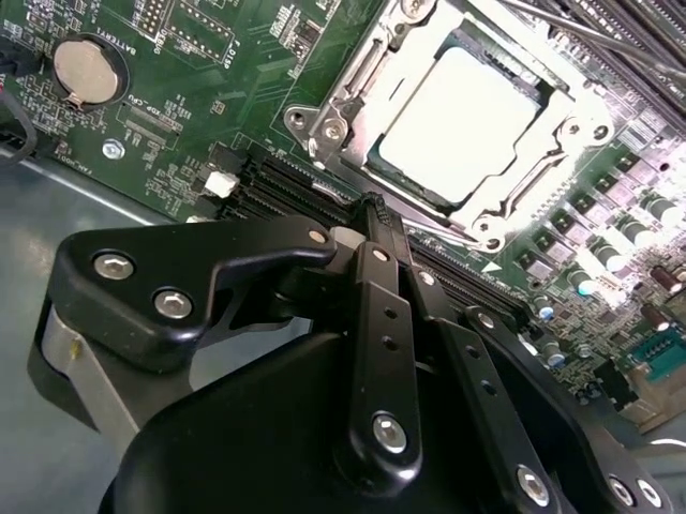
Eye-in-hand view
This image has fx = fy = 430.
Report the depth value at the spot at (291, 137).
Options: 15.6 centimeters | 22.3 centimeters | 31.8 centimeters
15.6 centimeters
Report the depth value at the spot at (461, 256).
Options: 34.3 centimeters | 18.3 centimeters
18.3 centimeters
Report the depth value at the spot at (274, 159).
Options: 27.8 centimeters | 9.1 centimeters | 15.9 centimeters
15.9 centimeters
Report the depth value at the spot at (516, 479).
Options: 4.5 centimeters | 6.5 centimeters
6.5 centimeters
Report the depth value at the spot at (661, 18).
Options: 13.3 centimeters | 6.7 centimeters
13.3 centimeters
